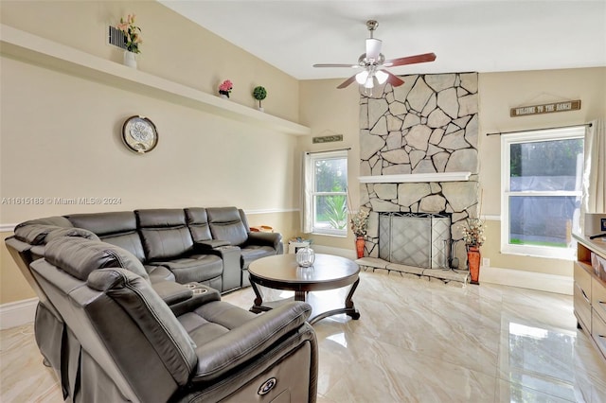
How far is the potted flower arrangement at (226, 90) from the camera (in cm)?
422.7
